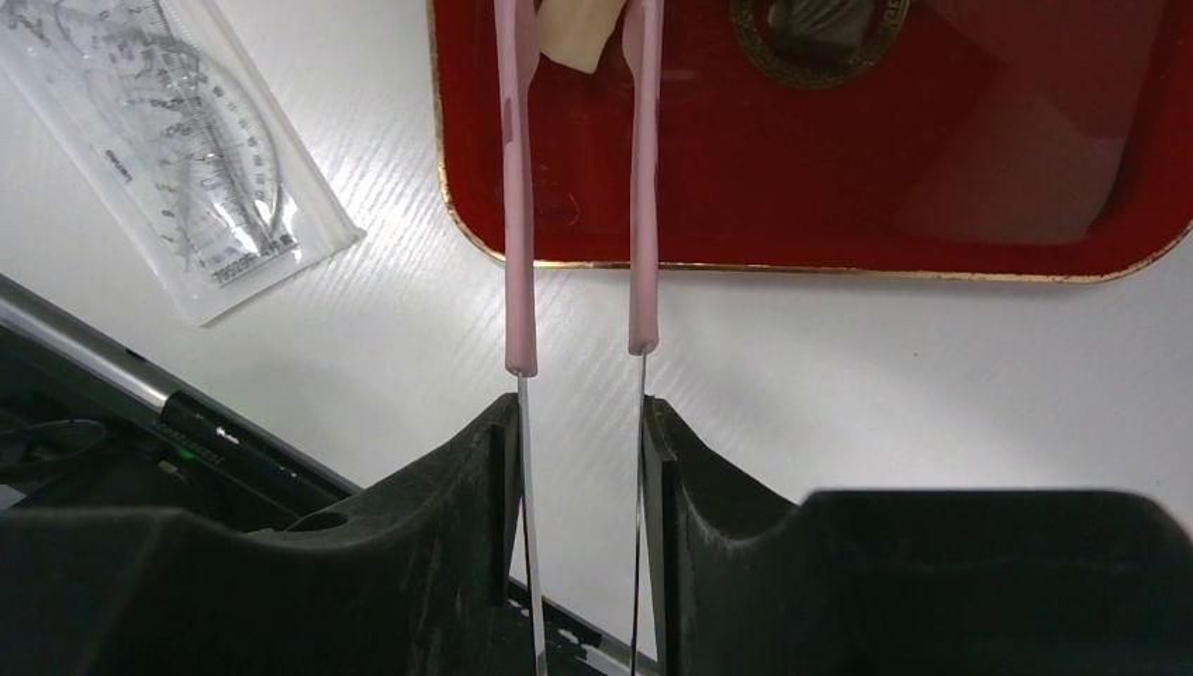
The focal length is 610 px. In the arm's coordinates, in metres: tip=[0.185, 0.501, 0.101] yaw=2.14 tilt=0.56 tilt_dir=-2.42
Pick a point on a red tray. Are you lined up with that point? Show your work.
Red tray: pixel (992, 161)
Going straight down, the gripper lands at: (616, 311)
Offset right in the picture: about 0.127 m
Offset up in the picture: about 0.056 m
Picture right, in the arm's axes = (cos(yaw), sin(yaw)) = (cos(2.14), sin(2.14)) = (-0.539, 0.842)
Picture up, in the arm's axes = (-sin(yaw), cos(yaw)) = (-0.842, -0.539)
Move = offset right * picture right + offset up * picture up = 0.127 * (-0.539, 0.842) + 0.056 * (-0.842, -0.539) = (-0.116, 0.077) m
Goal = tip + move = (0.185, 0.501) + (-0.116, 0.077) = (0.069, 0.578) m
Length of the move = sqrt((-0.116)^2 + 0.077^2) = 0.139 m
Lined up (within 0.02 m)? 0.139 >= 0.02, so no
